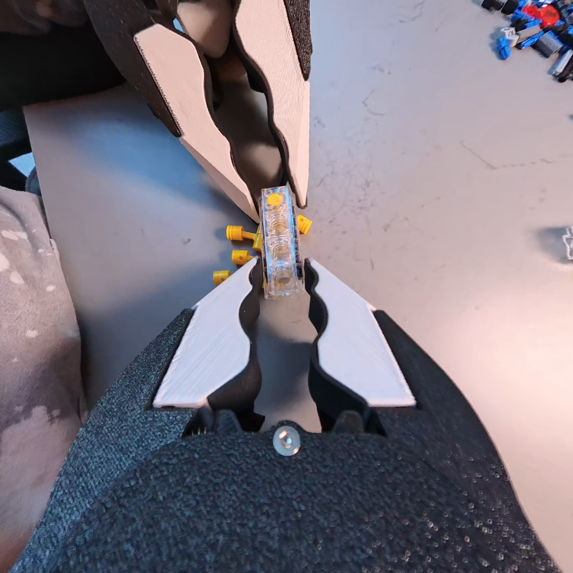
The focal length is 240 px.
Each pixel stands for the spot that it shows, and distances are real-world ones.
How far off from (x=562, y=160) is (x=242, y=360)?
25.2 centimetres

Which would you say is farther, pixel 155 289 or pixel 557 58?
pixel 557 58

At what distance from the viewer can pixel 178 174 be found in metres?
0.179

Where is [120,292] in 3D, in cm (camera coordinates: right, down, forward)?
(-11.3, 0.4, 16.3)

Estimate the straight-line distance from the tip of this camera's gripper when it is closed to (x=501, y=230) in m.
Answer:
0.145

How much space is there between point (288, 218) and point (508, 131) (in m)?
0.178

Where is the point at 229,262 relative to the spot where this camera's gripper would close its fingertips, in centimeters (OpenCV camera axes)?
(-3.9, -0.2, 1.2)

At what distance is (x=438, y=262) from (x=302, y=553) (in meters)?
0.165

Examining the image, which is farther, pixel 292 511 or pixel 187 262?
pixel 187 262

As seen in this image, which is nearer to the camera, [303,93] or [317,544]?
[317,544]

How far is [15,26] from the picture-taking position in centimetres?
17.6

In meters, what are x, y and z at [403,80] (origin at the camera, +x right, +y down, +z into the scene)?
(0.091, -0.160, 0.187)

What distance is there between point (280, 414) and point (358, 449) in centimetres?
10.4

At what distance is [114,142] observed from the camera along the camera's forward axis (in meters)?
0.187

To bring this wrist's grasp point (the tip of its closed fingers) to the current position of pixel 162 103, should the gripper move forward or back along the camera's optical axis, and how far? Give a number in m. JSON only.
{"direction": "back", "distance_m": 0.033}

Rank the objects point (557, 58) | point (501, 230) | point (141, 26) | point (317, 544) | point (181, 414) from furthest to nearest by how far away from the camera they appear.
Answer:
point (557, 58)
point (501, 230)
point (141, 26)
point (181, 414)
point (317, 544)

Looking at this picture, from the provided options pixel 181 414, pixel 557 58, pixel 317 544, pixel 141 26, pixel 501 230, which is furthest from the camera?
pixel 557 58

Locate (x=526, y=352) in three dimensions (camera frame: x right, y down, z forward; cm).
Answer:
(14.5, 4.0, 14.5)

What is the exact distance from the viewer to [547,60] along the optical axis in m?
0.184

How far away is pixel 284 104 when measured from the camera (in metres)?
0.127

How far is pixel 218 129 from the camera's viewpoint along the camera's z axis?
0.129 metres

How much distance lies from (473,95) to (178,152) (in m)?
0.227

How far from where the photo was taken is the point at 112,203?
0.581 feet

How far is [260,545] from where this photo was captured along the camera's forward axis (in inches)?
1.52

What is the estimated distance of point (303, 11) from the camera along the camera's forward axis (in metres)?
0.112

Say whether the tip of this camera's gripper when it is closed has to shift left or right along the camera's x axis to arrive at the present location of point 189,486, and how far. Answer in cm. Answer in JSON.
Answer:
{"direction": "left", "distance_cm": 1.8}

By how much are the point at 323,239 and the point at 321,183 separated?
43 mm
